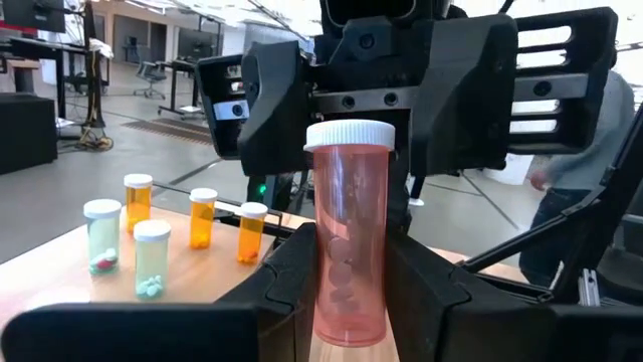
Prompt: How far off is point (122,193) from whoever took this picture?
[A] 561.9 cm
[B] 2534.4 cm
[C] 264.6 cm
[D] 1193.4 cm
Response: C

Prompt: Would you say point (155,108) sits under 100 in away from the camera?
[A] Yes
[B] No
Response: B

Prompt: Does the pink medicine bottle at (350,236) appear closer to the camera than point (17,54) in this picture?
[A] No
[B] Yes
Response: B

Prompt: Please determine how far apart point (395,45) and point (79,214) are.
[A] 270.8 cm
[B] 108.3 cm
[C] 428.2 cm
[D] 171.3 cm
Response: A

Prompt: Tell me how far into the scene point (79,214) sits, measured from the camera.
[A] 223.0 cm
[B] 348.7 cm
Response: A

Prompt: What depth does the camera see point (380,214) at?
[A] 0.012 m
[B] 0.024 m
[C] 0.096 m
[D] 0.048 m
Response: C

